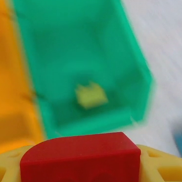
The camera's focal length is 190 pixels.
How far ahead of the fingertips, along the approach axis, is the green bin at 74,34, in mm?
About 216 millimetres.
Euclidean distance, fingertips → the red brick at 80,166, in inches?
About 1.1 inches.
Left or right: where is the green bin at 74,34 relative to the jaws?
Left.
